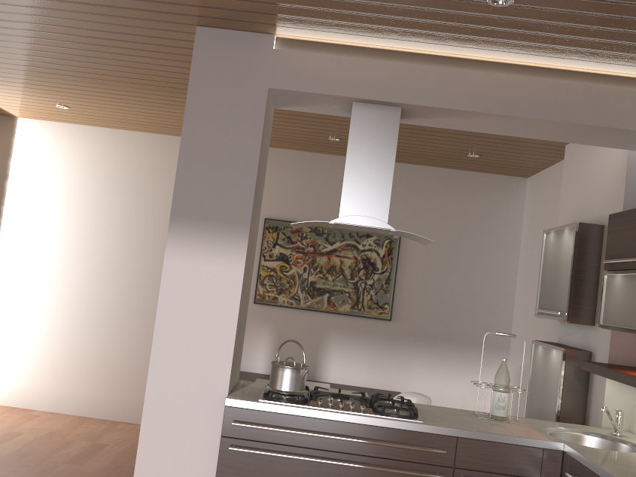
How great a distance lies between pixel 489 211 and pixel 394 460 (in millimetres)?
3570

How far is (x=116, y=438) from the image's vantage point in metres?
5.54

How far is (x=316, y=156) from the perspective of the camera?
6.26m

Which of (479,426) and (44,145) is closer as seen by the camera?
(479,426)

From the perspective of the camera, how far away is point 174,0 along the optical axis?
305cm

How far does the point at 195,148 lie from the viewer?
130 inches

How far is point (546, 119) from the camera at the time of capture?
3296mm

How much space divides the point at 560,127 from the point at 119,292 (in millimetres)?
4295

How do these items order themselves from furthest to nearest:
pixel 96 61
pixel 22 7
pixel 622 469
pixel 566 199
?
1. pixel 566 199
2. pixel 96 61
3. pixel 22 7
4. pixel 622 469

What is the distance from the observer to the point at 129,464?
4.88 meters

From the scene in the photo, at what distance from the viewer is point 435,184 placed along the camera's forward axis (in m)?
6.24

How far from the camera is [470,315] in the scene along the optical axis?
20.2 feet

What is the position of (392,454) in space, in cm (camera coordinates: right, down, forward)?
(35, 101, 312)

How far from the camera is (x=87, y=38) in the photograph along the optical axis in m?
3.74

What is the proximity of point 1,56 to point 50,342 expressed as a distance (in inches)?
113

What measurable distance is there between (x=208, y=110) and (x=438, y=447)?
6.45 ft

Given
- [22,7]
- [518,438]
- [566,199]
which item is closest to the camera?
[518,438]

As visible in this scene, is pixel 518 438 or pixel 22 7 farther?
pixel 22 7

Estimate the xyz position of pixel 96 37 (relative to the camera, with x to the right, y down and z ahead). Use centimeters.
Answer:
(-124, -112, 371)

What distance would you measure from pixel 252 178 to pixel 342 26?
839 millimetres

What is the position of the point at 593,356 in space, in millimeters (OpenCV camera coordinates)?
(1601, 685, 3911)

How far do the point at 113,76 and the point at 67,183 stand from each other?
84.3 inches
